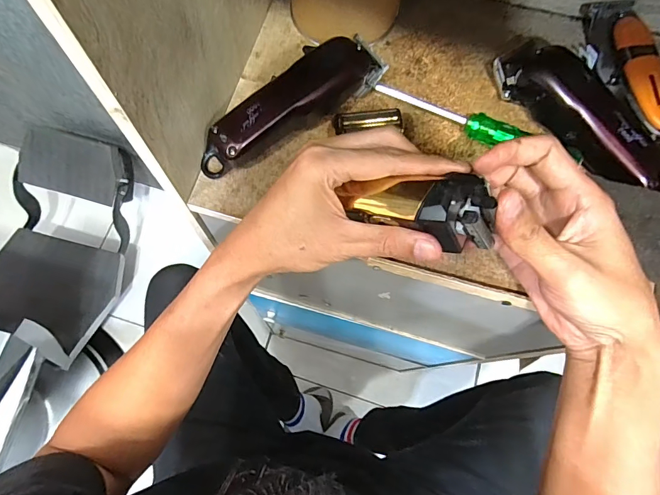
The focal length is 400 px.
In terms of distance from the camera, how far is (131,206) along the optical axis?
126.1 centimetres

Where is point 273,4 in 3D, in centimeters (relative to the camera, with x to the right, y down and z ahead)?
(-5.6, -23.8, 40.2)

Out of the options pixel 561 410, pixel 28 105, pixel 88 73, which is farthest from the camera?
pixel 28 105

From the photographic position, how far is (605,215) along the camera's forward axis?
25.1 centimetres

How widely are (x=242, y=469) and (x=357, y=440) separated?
47.4cm

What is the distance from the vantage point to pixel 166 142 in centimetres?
27.4

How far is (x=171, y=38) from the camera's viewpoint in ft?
0.802

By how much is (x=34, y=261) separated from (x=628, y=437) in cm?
127.1

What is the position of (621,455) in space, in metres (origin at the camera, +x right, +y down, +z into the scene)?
(0.200, 0.144, 0.285)

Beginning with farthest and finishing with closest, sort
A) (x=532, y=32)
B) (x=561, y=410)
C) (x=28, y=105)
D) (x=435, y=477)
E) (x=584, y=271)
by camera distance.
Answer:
1. (x=28, y=105)
2. (x=435, y=477)
3. (x=532, y=32)
4. (x=561, y=410)
5. (x=584, y=271)

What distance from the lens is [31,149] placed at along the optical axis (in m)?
0.983

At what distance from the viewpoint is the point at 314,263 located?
27.5 cm

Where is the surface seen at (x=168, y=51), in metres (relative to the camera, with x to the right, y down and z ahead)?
(-0.099, -0.120, 0.245)

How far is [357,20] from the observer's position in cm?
36.4

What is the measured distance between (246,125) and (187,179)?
67 mm

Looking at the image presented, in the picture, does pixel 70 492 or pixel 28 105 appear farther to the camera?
pixel 28 105

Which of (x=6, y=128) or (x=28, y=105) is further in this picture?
(x=6, y=128)

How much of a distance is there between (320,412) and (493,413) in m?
0.447

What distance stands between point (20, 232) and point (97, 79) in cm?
115.4

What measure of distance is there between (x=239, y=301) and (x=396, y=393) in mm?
971

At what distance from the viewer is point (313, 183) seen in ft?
0.839

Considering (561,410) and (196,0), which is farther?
(561,410)

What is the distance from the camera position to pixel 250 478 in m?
0.423
